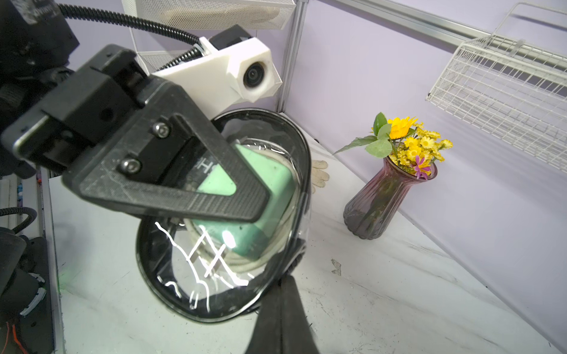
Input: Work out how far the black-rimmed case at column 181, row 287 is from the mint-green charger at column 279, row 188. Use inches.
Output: The distance separating the black-rimmed case at column 181, row 287 and the mint-green charger at column 279, row 188 is roughly 2.4 inches.
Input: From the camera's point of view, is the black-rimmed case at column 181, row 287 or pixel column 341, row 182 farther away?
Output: Between pixel column 341, row 182 and the black-rimmed case at column 181, row 287, the greater distance from the camera belongs to pixel column 341, row 182.
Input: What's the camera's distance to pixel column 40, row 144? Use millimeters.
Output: The distance between the lens and pixel column 40, row 144 is 82 millimeters.
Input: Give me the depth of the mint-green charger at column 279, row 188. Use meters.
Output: The camera sees the mint-green charger at column 279, row 188 at a depth of 0.095 meters.
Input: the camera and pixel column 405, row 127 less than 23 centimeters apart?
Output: No.
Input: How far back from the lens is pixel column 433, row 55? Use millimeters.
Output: The estimated depth of pixel column 433, row 55 from the camera is 445 millimeters.
